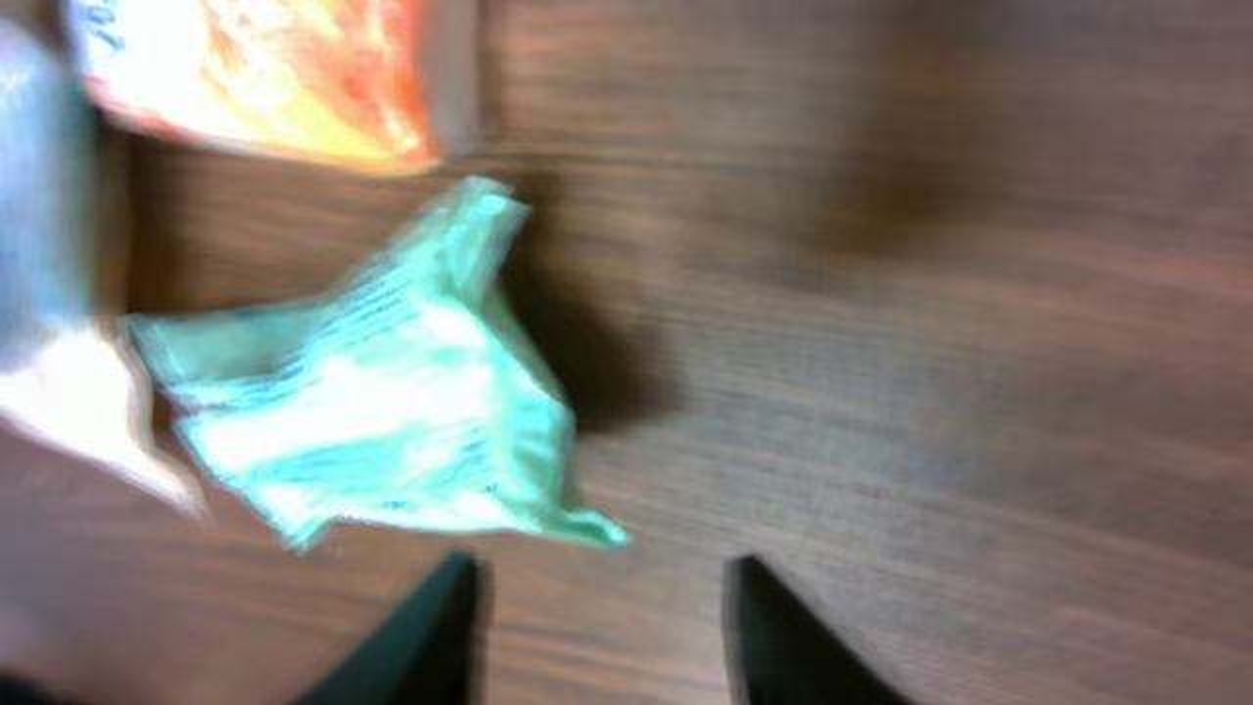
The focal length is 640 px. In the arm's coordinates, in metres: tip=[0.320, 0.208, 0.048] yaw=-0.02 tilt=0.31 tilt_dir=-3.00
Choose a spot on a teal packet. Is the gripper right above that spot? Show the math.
Teal packet: pixel (367, 398)
Spot straight below the gripper: (696, 399)
Offset right in the picture ≈ -0.063 m
Offset up in the picture ≈ 0.005 m
Picture right, in the arm's axes = (cos(yaw), sin(yaw)) = (cos(-0.02), sin(-0.02)) = (1.000, -0.020)
Picture up, in the arm's axes = (-sin(yaw), cos(yaw)) = (0.020, 1.000)
Move = offset right · picture right + offset up · picture up = -0.063 · (1.000, -0.020) + 0.005 · (0.020, 1.000) = (-0.063, 0.006) m
New position = tip + move = (0.320, 0.208) + (-0.063, 0.006) = (0.257, 0.214) m
Length of the move = √((-0.063)² + 0.006²) = 0.063 m
Lined up (within 0.02 m)? 0.063 ≥ 0.02, so no
